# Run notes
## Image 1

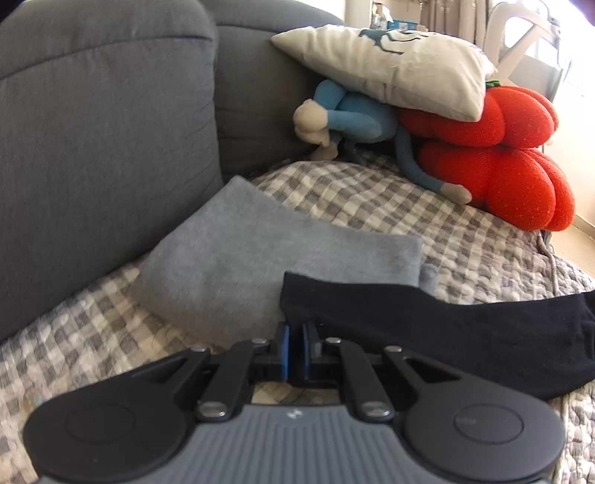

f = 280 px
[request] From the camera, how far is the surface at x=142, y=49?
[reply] That's 218 millimetres.
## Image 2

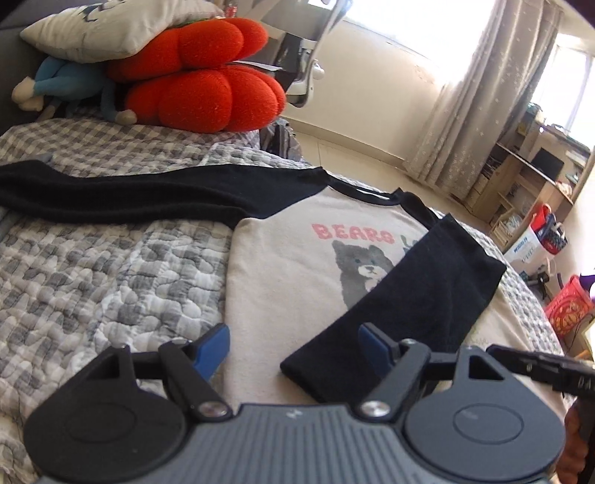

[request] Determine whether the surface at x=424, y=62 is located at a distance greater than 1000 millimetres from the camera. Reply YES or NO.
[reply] YES
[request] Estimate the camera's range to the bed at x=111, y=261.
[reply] It's roughly 198 millimetres from the lens.
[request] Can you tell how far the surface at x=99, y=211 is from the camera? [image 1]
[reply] Somewhere near 221 millimetres.
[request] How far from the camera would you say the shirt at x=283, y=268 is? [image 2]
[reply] The shirt at x=283, y=268 sits about 239 millimetres away.
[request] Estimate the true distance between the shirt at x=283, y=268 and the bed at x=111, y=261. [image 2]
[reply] It's about 150 millimetres.
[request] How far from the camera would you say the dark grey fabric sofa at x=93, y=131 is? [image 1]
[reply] Approximately 196 millimetres.
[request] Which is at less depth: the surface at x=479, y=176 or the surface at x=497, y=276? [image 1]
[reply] The surface at x=497, y=276, I think.
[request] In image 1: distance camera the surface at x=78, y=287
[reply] Its depth is about 232 millimetres.
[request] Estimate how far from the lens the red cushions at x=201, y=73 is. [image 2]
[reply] Looks like 408 millimetres.
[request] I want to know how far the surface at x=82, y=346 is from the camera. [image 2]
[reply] Depth: 131 millimetres.
